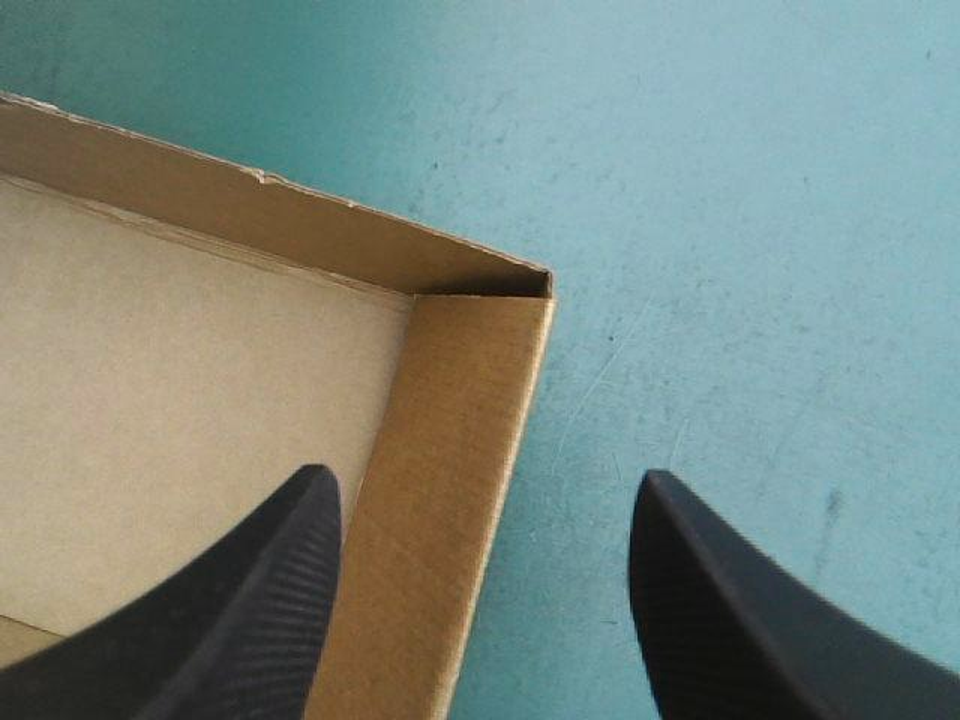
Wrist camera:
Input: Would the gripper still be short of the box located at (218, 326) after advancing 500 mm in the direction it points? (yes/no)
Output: no
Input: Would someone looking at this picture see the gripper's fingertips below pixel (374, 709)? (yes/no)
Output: no
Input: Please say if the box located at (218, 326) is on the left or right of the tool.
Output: left
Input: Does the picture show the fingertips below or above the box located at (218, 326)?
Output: below
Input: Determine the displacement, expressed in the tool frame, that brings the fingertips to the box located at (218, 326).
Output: left 114 mm; down 40 mm; forward 195 mm
